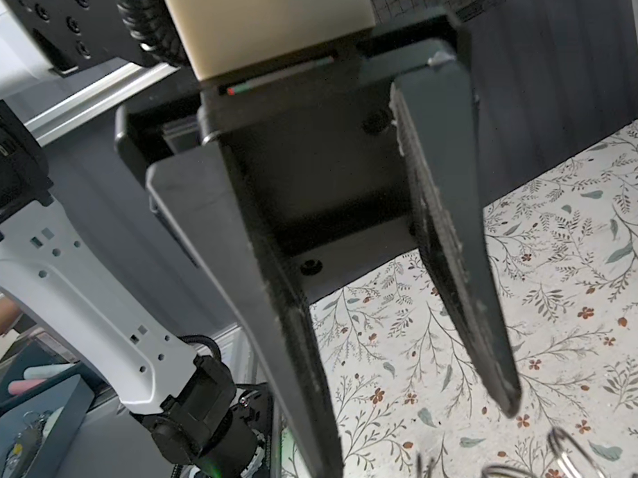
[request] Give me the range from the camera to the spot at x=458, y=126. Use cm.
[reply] 11.5 centimeters
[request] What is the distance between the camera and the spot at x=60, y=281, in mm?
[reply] 433 millimeters
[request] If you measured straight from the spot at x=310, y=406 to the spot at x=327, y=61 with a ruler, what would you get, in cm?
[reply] 8.9 centimeters
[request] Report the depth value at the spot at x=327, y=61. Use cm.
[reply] 13.8 centimeters
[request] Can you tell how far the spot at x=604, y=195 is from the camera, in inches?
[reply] 22.3 inches
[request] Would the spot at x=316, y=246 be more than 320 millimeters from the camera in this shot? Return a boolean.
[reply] false
